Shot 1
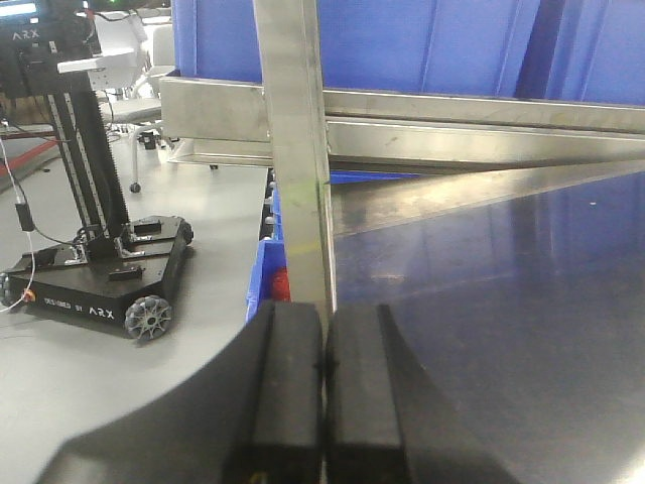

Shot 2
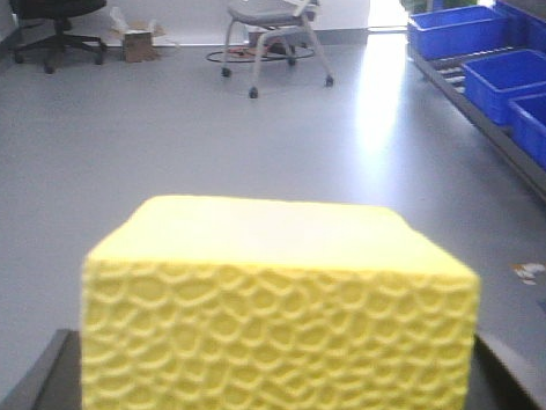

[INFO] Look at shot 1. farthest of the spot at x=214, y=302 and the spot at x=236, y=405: the spot at x=214, y=302
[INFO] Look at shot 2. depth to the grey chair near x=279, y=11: 3.374 metres
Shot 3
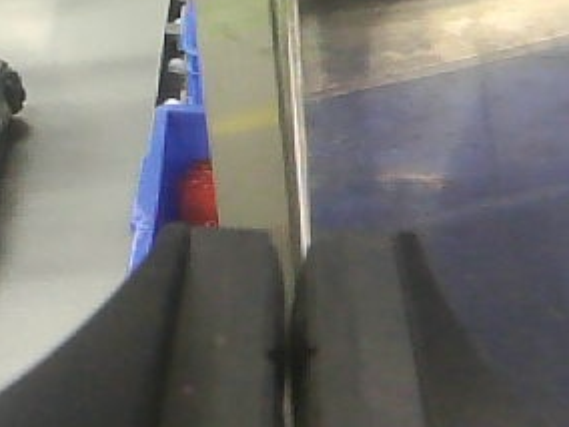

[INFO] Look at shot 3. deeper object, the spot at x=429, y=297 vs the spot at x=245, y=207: the spot at x=245, y=207
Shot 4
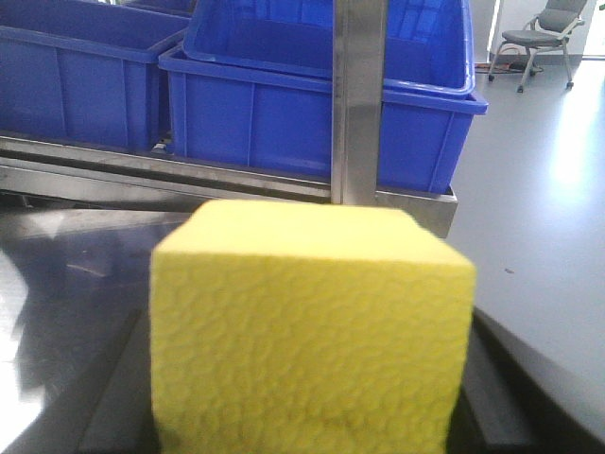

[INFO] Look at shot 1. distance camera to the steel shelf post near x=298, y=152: 0.577 metres
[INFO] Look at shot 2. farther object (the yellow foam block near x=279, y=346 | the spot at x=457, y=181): the spot at x=457, y=181
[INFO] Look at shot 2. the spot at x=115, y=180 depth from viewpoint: 2.484 metres
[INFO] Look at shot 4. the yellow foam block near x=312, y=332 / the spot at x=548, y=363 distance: 0.045 metres
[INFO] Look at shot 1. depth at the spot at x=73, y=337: 1.629 metres
